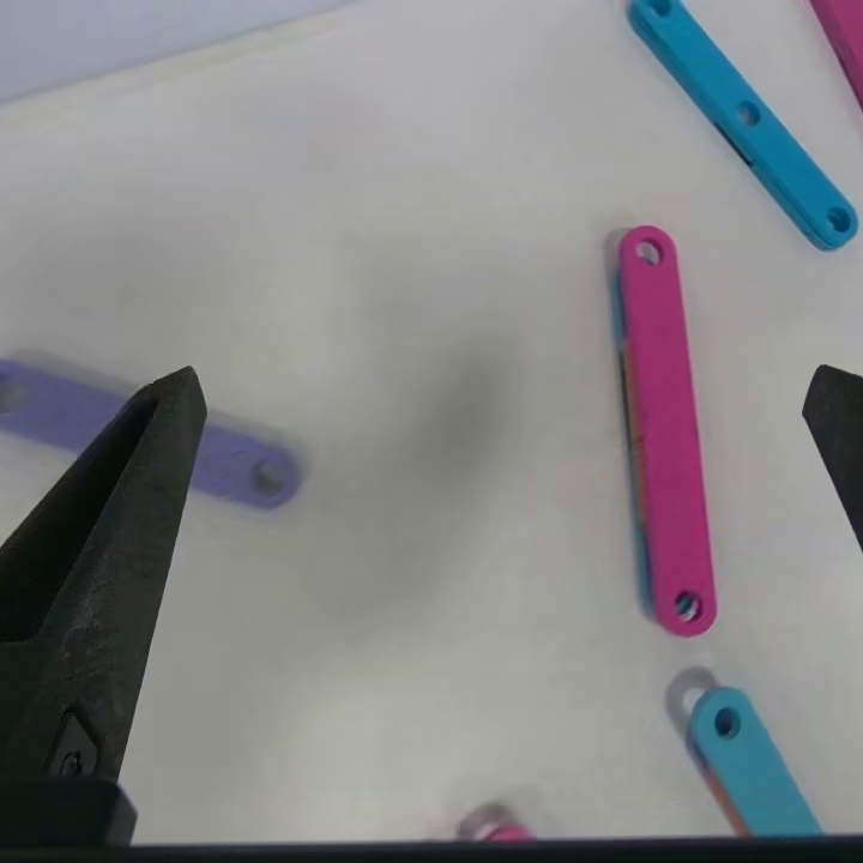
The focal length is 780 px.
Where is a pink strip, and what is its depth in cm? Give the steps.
Location: (665, 427)
Opposite edges: (643, 226), (685, 635)
Size in pixels = sqrt((685 - 643)**2 + (635 - 226)**2) = 411 px
Real size ~ 12.9 cm
Depth = focal length * real size / size in pixels = 780 * 12.9 / 411 = 24.5 cm
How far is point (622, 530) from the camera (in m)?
0.242
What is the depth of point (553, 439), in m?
0.242
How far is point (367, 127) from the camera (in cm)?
24.7
